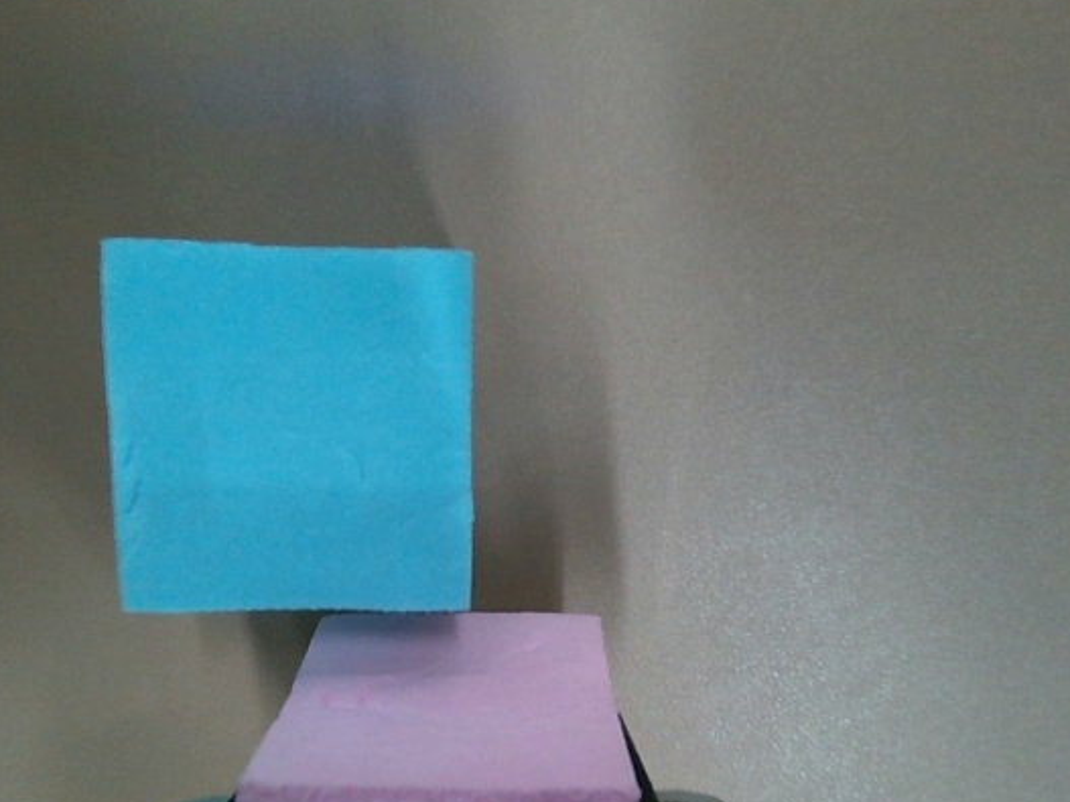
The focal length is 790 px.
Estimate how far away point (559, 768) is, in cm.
11.6
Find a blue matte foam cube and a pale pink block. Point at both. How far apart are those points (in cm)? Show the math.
Blue matte foam cube: pixel (289, 384), depth ≈ 12.4 cm
Pale pink block: pixel (437, 790), depth ≈ 11.1 cm
Offset in the image plane ≈ 6.4 cm
Depth offset = 12.4 − 11.1 = 1.3 cm
Total distance = √(offset in the image plane² + depth offset²) = √(6.4² + 1.3²) = 6.5 cm
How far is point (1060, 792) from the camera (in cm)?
19.1
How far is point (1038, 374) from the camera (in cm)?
17.9
